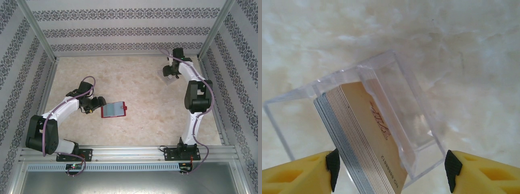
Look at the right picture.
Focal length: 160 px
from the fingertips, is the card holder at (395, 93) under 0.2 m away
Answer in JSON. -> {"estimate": true}
